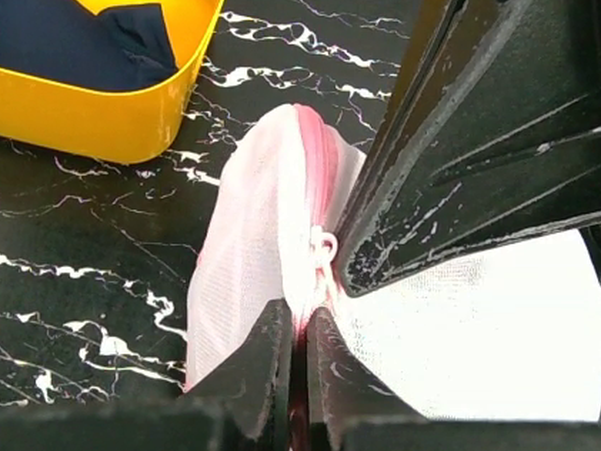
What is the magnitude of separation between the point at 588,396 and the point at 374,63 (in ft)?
1.27

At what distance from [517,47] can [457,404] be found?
0.363 ft

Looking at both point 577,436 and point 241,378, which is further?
point 241,378

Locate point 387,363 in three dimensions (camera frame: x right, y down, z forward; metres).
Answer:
(0.026, 0.041, 0.165)

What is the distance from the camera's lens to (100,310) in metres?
0.39

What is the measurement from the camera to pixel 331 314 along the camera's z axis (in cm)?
13.5

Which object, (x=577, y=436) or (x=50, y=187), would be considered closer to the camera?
(x=577, y=436)

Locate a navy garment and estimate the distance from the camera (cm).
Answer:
(39, 23), 40.4 cm

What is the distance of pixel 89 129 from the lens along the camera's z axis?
36.8 cm

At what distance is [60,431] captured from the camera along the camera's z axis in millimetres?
33

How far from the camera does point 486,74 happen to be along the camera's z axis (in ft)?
0.39

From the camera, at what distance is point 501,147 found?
0.13m

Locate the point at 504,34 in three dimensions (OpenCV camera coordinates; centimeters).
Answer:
(3.8, -3.6, 10.5)

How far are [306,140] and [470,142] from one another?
5.6cm

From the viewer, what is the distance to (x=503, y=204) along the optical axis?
0.14 m

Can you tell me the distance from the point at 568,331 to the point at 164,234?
29.9 centimetres

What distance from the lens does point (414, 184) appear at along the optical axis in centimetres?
12.9

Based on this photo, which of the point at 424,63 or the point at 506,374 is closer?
the point at 424,63
